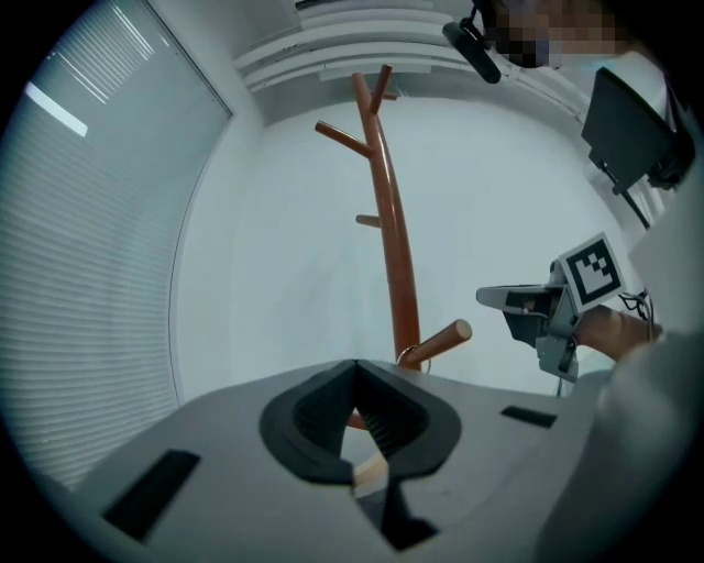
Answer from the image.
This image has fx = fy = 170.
Prompt: What's the camera's distance to point column 411, row 344 in millimetres? No need to be exact.
Response: 171 millimeters

Prompt: What's the camera's distance to point column 328, row 299 in millimetres? No need to be exact.
Response: 576 millimeters

Prompt: What's the camera's distance to point column 358, row 345 in millimetres? No need to be exact.
Response: 547 millimeters

